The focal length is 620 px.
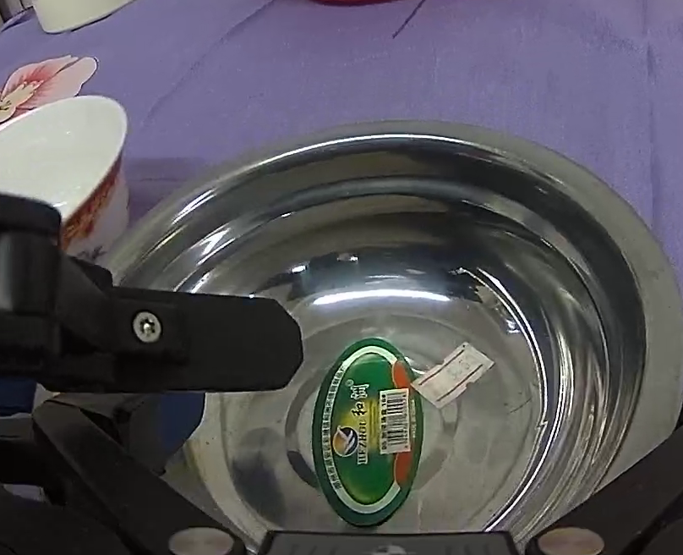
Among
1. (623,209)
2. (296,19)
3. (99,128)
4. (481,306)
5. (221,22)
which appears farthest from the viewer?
(221,22)

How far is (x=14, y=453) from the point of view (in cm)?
8.1

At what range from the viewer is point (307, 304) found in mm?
171

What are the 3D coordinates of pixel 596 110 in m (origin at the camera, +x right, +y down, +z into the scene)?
(0.103, -0.067, 0.235)

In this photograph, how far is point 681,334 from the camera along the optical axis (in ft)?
0.321

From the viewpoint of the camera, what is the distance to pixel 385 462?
13.6 centimetres

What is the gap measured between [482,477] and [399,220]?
70 mm

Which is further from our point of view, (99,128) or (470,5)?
(470,5)

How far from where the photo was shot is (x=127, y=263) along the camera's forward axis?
0.151 m

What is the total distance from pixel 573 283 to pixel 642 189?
87 millimetres

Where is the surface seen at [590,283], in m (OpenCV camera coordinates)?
(0.053, 0.002, 0.129)

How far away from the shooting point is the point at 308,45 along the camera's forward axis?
342mm

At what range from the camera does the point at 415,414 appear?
140 mm

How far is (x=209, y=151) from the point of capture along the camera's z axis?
0.936 ft

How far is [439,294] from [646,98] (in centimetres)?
14.5

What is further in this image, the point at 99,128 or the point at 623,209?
the point at 99,128

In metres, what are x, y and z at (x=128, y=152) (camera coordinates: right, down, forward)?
(-0.109, -0.061, 0.304)

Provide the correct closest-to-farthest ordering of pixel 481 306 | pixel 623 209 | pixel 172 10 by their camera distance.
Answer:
pixel 623 209 → pixel 481 306 → pixel 172 10

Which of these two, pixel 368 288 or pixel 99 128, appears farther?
pixel 99 128

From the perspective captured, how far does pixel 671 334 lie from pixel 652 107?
0.164 m

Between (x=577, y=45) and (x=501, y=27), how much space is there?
0.047 metres

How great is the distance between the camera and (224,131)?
11.56 inches
